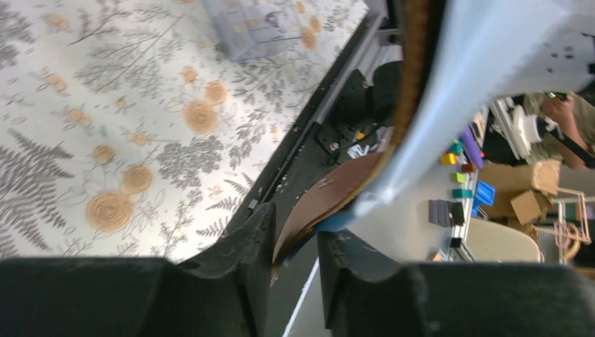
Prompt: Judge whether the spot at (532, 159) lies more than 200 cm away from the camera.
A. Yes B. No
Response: B

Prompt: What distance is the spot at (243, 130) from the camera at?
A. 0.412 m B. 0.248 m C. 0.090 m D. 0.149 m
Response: A

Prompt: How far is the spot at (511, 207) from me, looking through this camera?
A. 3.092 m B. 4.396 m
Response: A

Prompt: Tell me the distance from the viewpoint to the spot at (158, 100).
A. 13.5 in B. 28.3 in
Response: A

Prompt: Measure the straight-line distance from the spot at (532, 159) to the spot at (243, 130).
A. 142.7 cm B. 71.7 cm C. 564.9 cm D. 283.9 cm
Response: A

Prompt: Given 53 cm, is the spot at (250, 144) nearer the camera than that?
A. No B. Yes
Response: B

